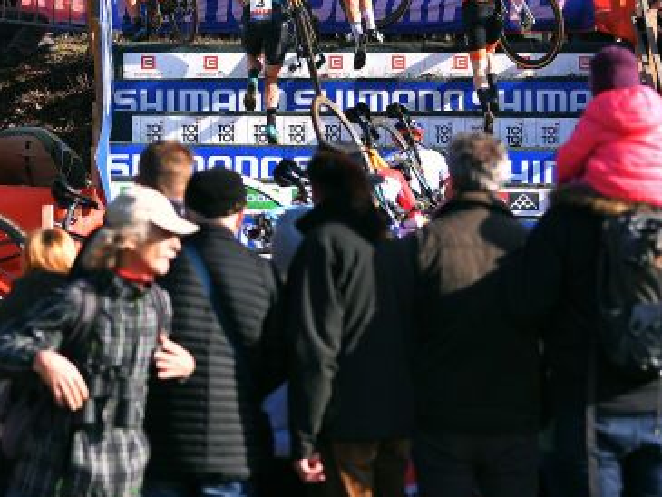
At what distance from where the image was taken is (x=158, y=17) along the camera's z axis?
833 inches

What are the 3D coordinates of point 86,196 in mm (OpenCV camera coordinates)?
(-1604, -339, 14082)

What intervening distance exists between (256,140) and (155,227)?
12296 mm

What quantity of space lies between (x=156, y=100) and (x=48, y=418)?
13087 millimetres

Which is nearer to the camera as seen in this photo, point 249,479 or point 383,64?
point 249,479

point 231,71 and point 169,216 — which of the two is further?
point 231,71

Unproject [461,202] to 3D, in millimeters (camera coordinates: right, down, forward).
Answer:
(453, -161, 7454)

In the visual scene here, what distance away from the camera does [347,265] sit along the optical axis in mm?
7158

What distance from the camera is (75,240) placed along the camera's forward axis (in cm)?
792

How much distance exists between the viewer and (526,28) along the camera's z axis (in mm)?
19982

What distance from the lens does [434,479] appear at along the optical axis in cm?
729

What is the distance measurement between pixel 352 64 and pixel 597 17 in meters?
2.31

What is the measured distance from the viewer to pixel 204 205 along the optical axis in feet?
23.6

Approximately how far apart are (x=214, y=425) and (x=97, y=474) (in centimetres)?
44

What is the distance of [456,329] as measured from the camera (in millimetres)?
7245

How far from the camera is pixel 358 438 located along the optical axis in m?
7.16

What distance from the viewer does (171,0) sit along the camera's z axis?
21158 mm

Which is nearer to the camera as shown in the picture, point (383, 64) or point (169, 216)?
point (169, 216)

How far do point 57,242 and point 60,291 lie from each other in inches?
27.6

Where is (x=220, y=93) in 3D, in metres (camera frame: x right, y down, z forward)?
(-1.02, -1.43, 19.77)

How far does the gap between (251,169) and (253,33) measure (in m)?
1.32
